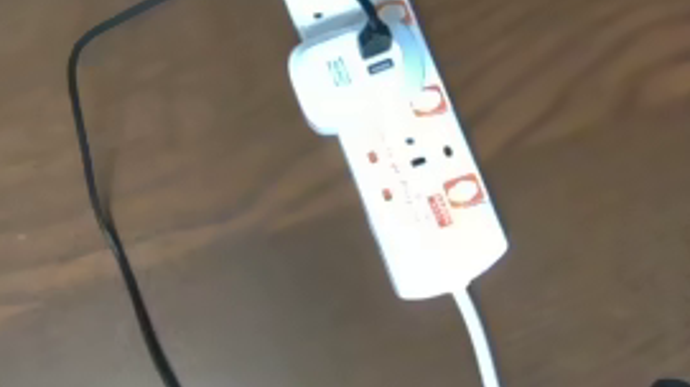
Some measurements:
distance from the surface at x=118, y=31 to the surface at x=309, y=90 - 14.3 cm
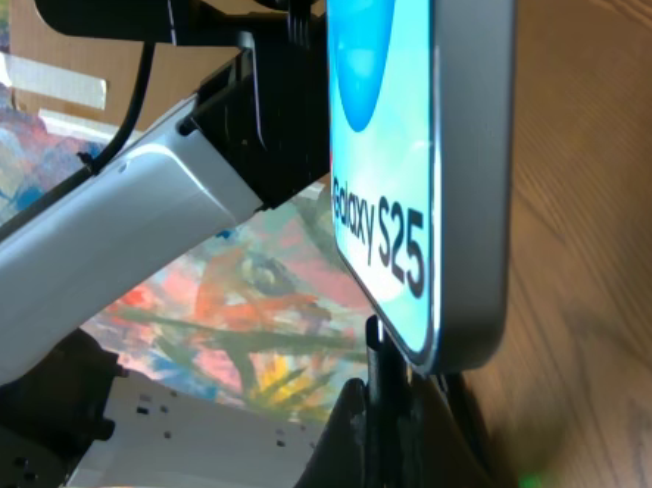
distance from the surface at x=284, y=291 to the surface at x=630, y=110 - 81.3 cm
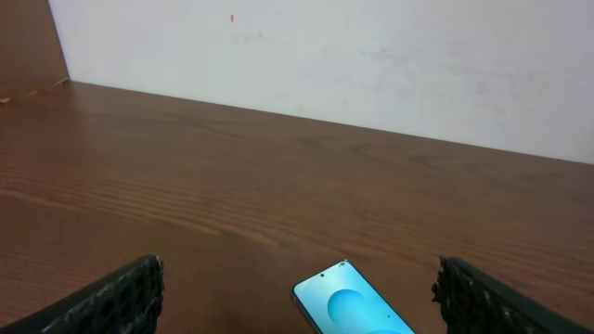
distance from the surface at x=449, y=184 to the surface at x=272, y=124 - 32.1 cm
